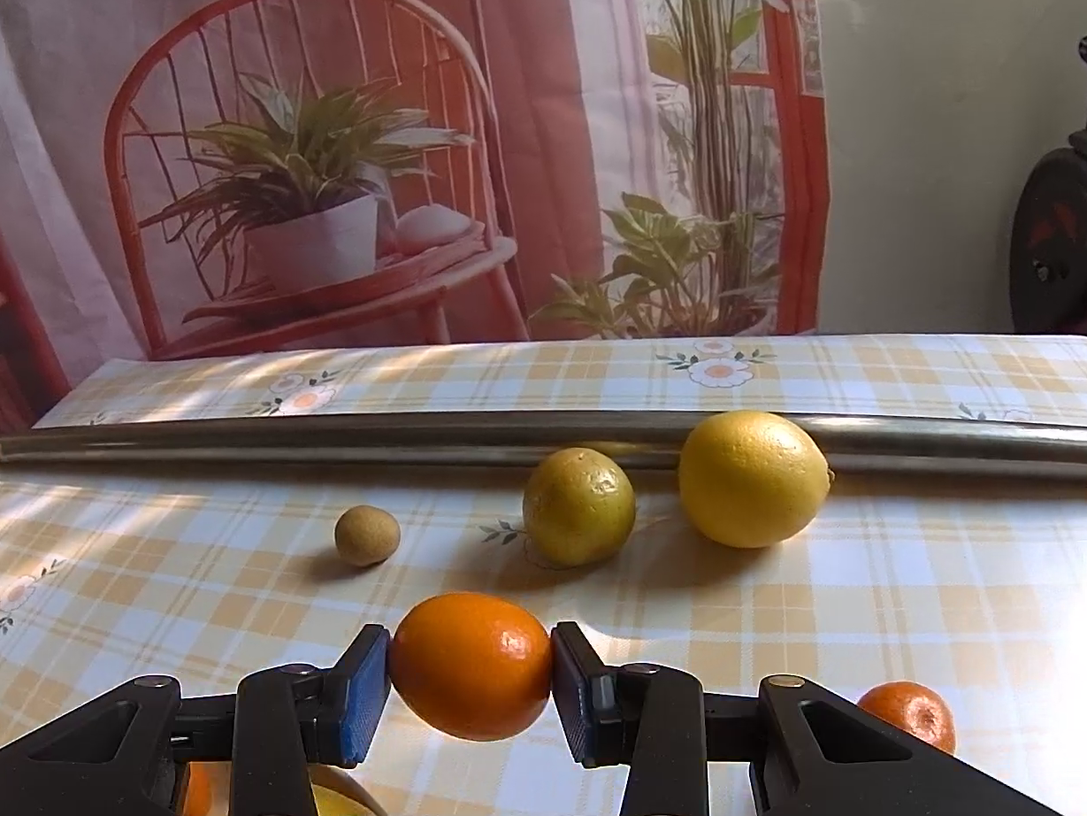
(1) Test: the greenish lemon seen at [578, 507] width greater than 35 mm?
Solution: Yep
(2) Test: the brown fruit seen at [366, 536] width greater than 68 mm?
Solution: Nope
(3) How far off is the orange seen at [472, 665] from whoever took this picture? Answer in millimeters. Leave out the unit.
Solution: 126
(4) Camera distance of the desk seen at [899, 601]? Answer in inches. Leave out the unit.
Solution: 8.6
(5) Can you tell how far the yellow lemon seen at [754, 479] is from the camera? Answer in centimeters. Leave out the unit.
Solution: 23.2
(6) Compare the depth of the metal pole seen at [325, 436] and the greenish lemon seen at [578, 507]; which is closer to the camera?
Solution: greenish lemon
